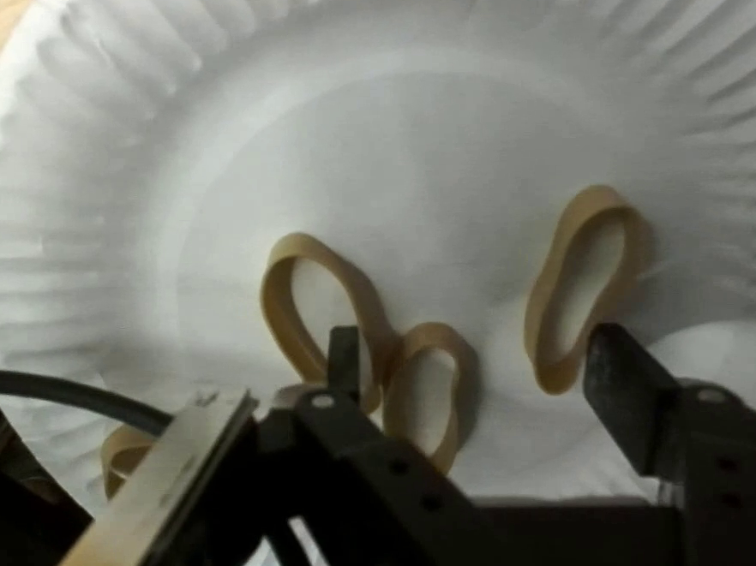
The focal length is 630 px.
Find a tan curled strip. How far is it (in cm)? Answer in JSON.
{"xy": [578, 292], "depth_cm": 16.8}
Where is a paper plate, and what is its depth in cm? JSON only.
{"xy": [212, 118], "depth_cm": 14.2}
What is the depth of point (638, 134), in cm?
14.9
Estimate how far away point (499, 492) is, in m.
0.208
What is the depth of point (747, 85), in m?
0.142
